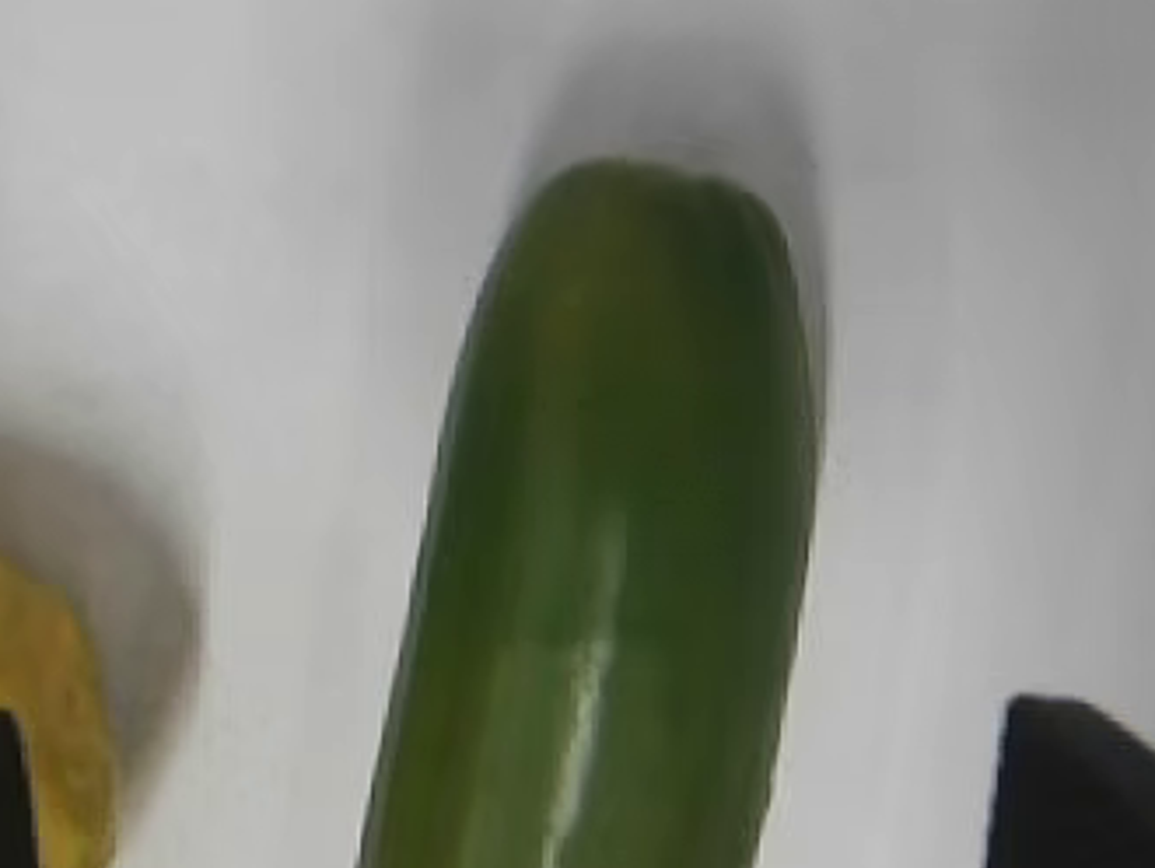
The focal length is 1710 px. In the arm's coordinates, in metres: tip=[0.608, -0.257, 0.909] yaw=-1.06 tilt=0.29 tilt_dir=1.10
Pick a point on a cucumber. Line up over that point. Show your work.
Cucumber: at (579, 740)
Going straight down, the gripper lands at: (596, 588)
Offset right in the picture ≈ -0.001 m
Offset up in the picture ≈ -0.017 m
Picture right, in the arm's axes = (cos(yaw), sin(yaw)) = (cos(-1.06), sin(-1.06)) = (0.489, -0.872)
Picture up, in the arm's axes = (-sin(yaw), cos(yaw)) = (0.872, 0.489)
Move = offset right · picture right + offset up · picture up = -0.001 · (0.489, -0.872) + (-0.017) · (0.872, 0.489) = (-0.015, -0.007) m
Goal = tip + move = (0.608, -0.257) + (-0.015, -0.007) = (0.593, -0.264) m
Distance to move = √((-0.015)² + (-0.007)²) = 0.017 m
Already lined up (within 0.02 m)? 0.017 < 0.02, so yes
